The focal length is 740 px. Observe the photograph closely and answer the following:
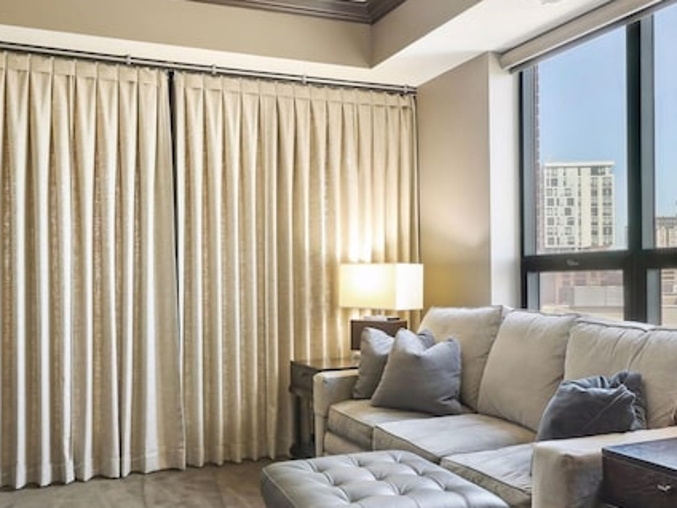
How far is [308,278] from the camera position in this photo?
4.72 meters

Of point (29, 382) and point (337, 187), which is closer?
point (29, 382)

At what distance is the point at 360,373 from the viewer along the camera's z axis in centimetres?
383

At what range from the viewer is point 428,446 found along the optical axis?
2901mm

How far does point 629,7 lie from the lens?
3342 millimetres

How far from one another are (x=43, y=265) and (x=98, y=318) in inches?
16.2

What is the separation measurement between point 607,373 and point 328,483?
1.16 m

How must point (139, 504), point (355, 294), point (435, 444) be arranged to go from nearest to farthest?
point (435, 444), point (139, 504), point (355, 294)

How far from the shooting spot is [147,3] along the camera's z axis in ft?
13.2

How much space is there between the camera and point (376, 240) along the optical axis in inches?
194

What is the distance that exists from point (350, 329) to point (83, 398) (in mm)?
1639

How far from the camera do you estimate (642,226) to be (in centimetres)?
341

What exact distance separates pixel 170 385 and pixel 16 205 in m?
1.31

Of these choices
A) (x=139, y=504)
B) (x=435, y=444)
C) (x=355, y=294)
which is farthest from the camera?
(x=355, y=294)

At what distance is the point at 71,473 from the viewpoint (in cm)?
405

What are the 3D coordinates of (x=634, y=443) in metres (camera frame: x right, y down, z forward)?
(0.91, 0.58, 2.21)

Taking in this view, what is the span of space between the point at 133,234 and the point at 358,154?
1.55 meters

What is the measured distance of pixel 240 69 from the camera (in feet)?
15.0

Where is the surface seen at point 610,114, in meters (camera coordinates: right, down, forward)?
(1.34, -0.68, 3.62)

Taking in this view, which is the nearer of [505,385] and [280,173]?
[505,385]

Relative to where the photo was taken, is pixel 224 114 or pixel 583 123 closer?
pixel 583 123

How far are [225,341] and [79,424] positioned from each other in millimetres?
947

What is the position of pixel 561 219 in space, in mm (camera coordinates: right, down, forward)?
(1220, -187, 4015)
